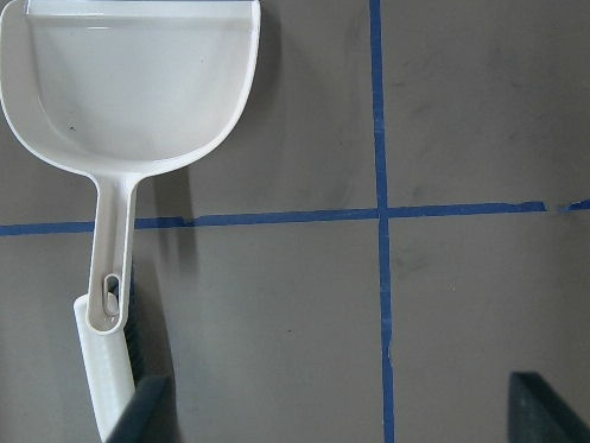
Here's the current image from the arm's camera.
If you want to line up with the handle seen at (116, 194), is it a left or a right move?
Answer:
Left.
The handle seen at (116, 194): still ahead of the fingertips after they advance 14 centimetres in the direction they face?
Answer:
Yes.
